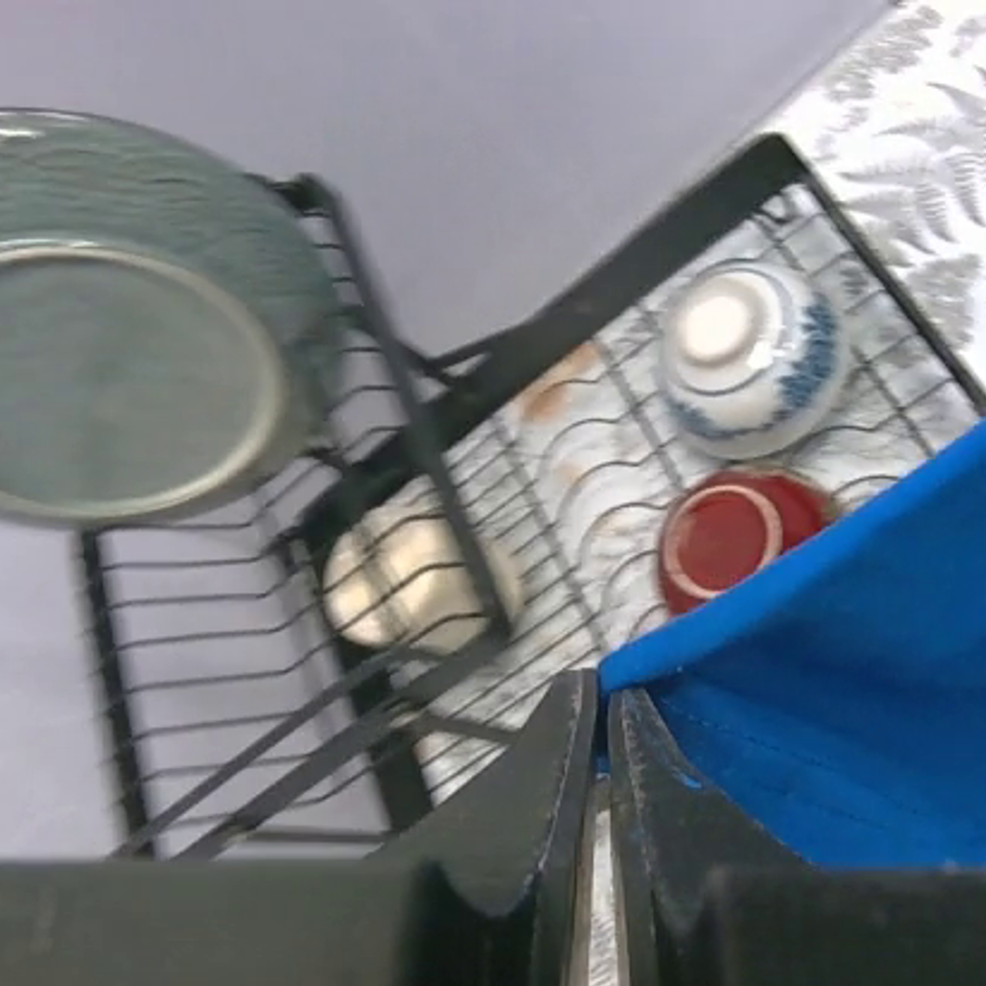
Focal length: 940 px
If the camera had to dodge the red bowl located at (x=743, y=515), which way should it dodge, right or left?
left
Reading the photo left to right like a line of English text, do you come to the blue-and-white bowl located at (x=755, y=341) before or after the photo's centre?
after
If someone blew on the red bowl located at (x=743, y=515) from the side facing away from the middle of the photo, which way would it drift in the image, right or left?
left
